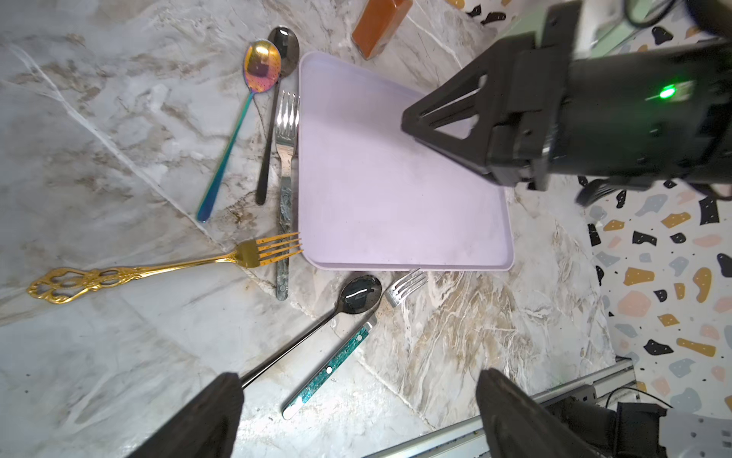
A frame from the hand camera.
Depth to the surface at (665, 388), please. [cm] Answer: Approximately 56.0 centimeters
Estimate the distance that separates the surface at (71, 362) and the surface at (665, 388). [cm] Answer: Approximately 98.4 centimeters
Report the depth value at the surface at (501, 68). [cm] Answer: Approximately 13.9 centimeters
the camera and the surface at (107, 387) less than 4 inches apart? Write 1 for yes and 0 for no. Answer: 0
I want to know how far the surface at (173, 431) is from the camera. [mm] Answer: Approximately 67 millimeters
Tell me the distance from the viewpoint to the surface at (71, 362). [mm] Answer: Approximately 194 millimeters
